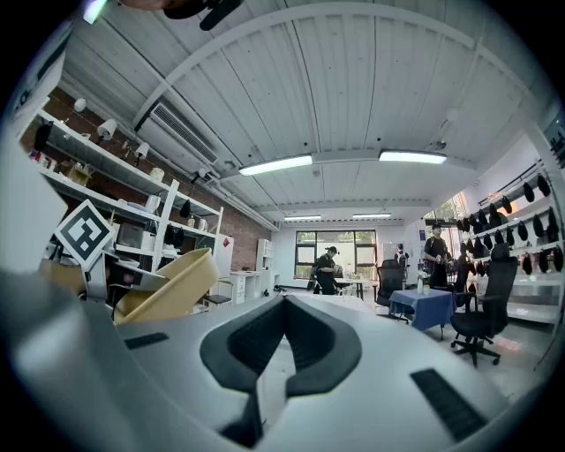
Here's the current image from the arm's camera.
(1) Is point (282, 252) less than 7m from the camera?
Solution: Yes
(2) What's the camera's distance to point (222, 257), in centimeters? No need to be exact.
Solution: 245cm
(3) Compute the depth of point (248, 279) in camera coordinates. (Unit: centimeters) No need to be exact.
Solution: 376cm
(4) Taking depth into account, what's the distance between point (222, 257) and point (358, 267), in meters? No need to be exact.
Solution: 5.00m
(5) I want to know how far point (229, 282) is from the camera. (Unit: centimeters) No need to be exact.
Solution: 208cm
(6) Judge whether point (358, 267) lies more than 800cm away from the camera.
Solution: No
